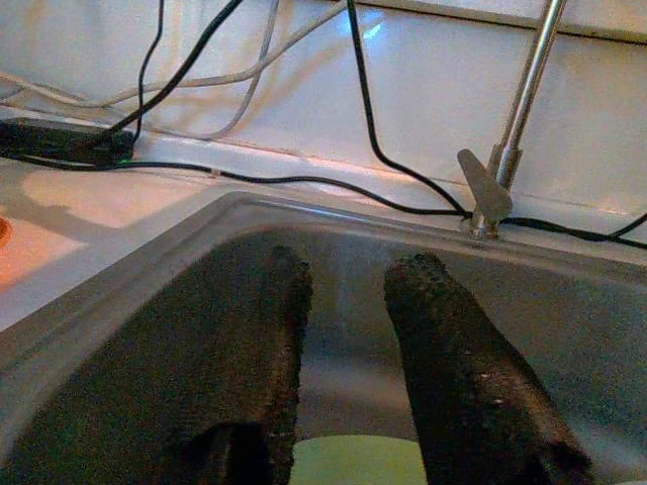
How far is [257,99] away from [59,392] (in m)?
0.363

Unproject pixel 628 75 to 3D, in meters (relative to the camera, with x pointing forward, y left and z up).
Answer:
(0.395, -0.303, 0.162)

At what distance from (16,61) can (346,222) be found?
437 millimetres

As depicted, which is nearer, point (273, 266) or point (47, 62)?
point (273, 266)

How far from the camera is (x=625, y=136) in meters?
0.417

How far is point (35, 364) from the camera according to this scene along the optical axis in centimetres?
16.1

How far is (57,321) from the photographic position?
0.188m

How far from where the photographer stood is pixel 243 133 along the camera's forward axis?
0.468m

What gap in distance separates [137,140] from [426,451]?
48.4 centimetres

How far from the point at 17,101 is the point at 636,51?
67.5 cm

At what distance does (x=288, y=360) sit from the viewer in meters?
0.067

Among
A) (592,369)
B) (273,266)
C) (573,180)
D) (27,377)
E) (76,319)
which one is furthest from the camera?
(573,180)

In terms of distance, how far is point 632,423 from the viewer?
37.3 centimetres

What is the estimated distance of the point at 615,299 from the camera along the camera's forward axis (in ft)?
1.207

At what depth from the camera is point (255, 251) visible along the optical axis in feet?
1.153

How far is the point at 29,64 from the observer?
472 mm

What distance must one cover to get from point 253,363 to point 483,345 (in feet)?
0.126

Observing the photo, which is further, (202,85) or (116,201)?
(202,85)

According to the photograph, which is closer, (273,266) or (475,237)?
(273,266)

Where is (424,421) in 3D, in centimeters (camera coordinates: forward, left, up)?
(7.9, -2.0, -3.6)

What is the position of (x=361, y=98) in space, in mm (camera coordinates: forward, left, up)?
(435, -42, 152)

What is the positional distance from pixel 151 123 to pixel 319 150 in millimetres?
201

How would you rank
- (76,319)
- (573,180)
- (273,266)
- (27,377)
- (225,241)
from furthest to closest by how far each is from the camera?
(573,180)
(225,241)
(76,319)
(27,377)
(273,266)
